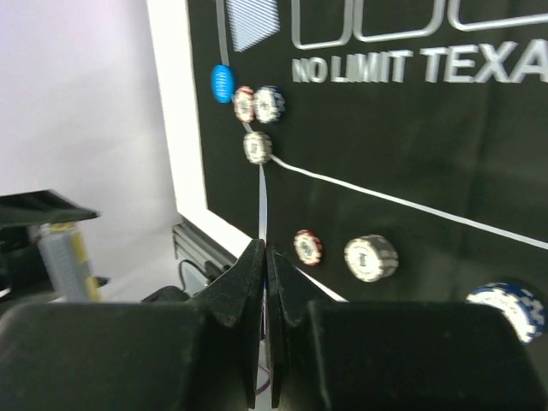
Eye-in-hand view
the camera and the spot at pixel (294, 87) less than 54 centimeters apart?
yep
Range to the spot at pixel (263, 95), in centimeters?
around 37.8 centimeters
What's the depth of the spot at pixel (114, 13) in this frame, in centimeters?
around 64.5 centimeters
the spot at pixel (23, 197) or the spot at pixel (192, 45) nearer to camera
the spot at pixel (23, 197)
